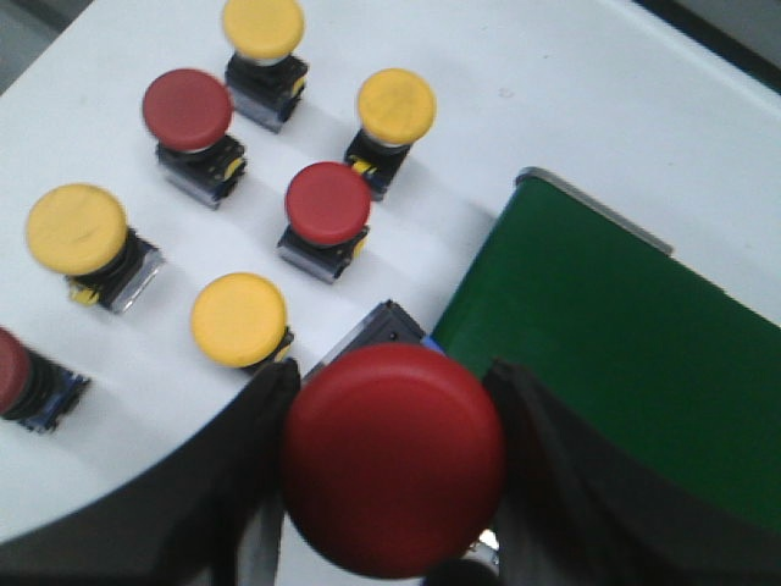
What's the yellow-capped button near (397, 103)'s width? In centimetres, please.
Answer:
Maybe 3.7 centimetres.
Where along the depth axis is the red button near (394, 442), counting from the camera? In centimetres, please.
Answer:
Around 10.0 centimetres.
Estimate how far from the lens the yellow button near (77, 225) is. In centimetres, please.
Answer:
I'd say 24.5 centimetres.
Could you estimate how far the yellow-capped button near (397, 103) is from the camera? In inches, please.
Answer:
The yellow-capped button near (397, 103) sits about 11.1 inches away.
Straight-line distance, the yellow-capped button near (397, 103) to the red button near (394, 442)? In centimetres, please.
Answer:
It's about 21.0 centimetres.
